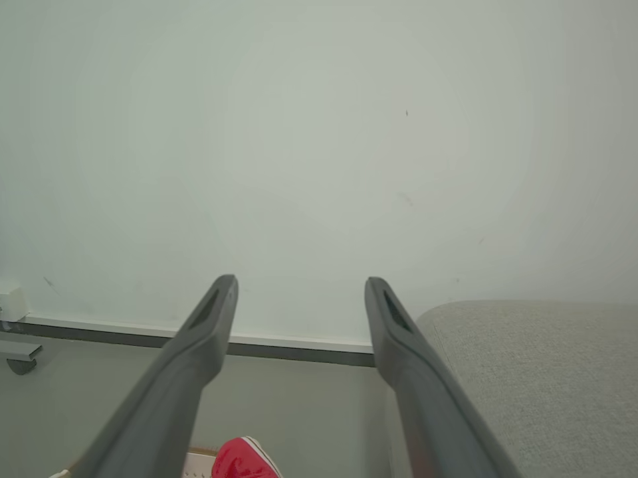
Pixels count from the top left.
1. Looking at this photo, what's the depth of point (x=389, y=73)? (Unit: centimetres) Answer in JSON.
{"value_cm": 59.7}
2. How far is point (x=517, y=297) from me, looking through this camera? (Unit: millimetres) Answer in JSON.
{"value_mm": 708}
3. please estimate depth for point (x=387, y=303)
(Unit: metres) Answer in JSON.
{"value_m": 0.093}
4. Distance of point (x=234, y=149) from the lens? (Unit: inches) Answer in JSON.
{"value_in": 26.2}
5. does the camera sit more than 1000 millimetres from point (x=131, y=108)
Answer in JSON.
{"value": false}
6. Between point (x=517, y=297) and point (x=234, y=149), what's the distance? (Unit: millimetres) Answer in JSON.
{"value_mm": 678}
